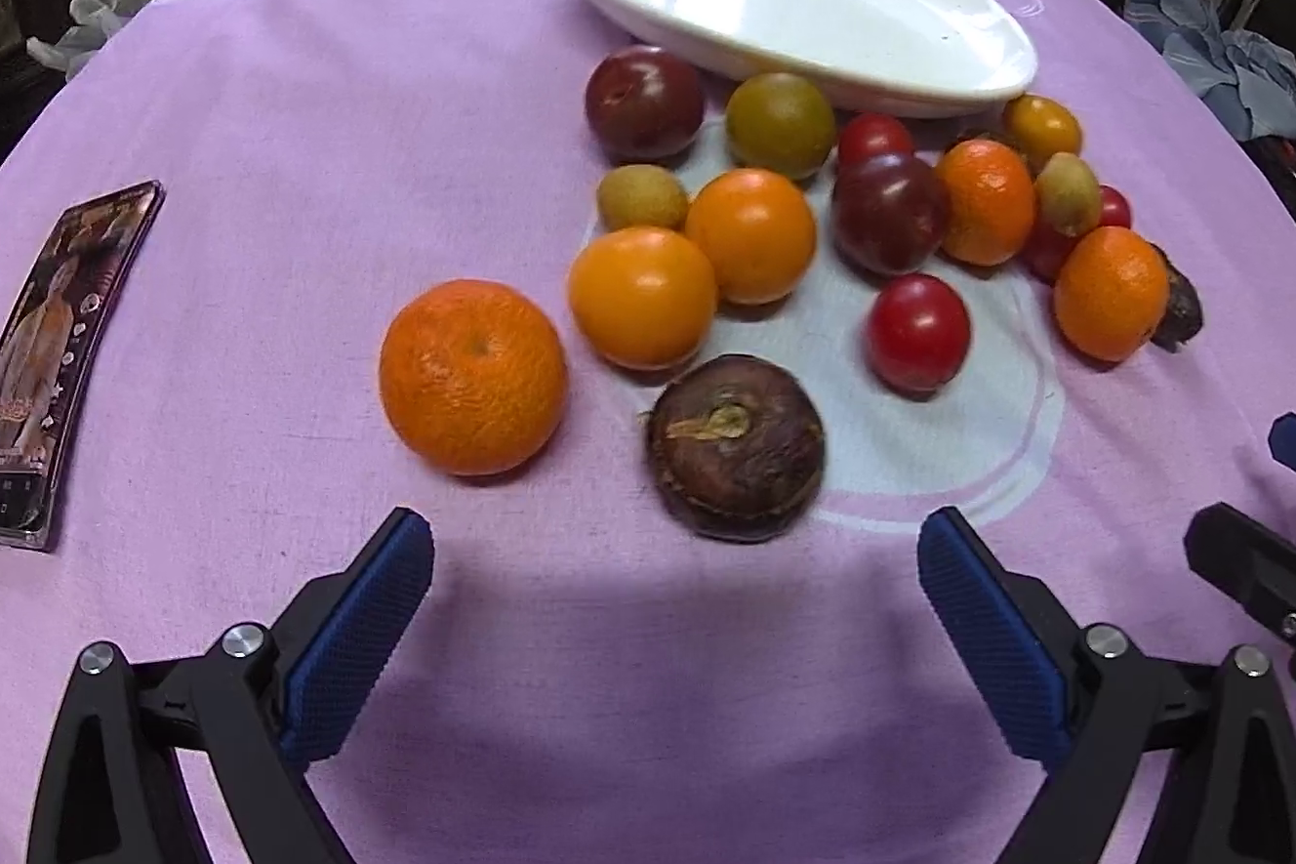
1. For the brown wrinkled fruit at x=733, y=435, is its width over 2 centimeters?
Yes
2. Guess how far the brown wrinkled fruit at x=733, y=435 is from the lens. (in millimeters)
126 millimeters
